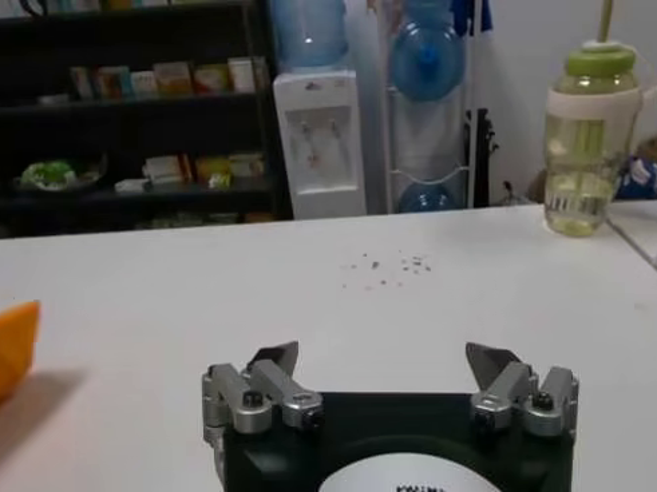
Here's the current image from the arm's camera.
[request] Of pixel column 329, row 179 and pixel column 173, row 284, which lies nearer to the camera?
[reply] pixel column 173, row 284
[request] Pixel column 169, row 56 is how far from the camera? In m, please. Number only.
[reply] 1.93
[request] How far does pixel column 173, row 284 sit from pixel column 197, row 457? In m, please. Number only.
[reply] 0.29
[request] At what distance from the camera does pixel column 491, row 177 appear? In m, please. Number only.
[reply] 2.03
